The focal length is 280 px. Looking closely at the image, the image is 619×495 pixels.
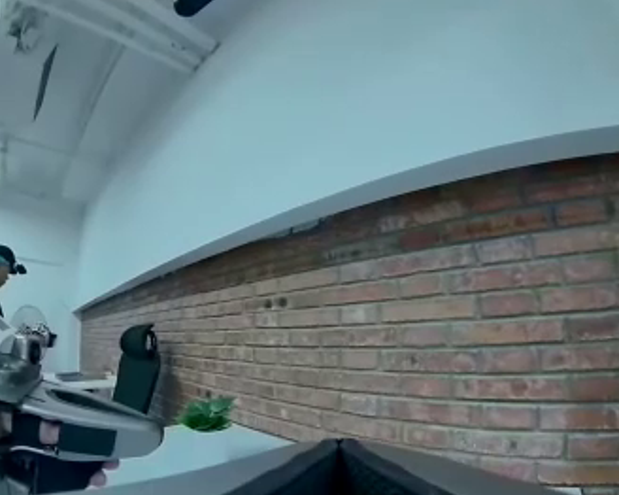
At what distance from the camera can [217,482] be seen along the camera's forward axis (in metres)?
0.068

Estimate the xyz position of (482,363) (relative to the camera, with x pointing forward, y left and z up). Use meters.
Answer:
(0.481, -0.350, -0.229)

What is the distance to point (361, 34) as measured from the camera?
78.5cm

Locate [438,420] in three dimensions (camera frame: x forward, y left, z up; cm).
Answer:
(50.1, -27.5, -36.8)

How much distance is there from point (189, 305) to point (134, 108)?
201.6cm

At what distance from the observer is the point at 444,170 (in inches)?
21.68

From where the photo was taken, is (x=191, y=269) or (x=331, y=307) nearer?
(x=331, y=307)

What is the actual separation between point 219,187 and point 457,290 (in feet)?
2.880

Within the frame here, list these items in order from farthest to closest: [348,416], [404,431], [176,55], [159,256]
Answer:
[176,55], [159,256], [348,416], [404,431]

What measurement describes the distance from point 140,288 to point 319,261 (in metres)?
1.564

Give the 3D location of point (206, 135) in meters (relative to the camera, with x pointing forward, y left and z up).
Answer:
(1.284, 0.471, 0.517)

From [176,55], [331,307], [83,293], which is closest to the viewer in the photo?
[331,307]

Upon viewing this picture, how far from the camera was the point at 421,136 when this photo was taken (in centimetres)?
56.5

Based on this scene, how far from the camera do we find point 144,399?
3.553ft

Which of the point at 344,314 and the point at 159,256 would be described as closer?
the point at 344,314

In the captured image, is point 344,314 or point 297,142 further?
point 297,142

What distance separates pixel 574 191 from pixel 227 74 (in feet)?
4.915

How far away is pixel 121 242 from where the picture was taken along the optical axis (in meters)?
1.877

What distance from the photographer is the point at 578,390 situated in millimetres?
344

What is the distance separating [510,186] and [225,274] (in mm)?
1017

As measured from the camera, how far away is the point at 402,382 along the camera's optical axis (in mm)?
579

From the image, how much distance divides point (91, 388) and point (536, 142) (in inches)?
90.05

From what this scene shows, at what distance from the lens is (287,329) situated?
853 millimetres
